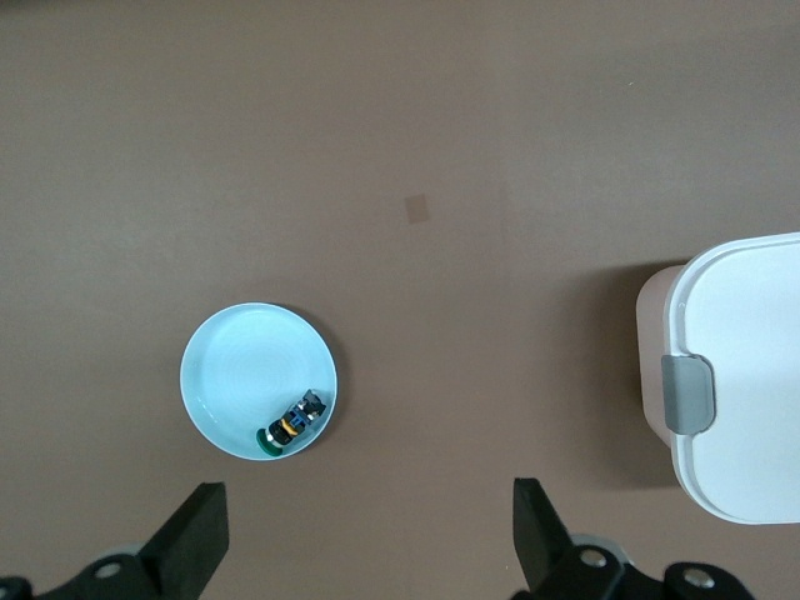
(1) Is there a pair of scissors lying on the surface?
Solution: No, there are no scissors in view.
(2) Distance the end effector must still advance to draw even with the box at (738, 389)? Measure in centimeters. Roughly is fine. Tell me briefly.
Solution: Close to 22 centimeters.
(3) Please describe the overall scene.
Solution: A brown surface is viewed from above, with a round light blue dish holding a small multicoloured object on the left. On the right is a container with a white lid and a grey clasp, partly cut off by the edge of the photo. Two dark gripper fingers extend into view along the bottom.
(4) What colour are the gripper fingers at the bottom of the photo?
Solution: Black
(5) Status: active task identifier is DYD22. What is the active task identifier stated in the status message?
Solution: DYD22
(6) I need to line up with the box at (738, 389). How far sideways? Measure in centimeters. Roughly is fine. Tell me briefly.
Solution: Roughly 28 centimeters to the right for the box at (738, 389).
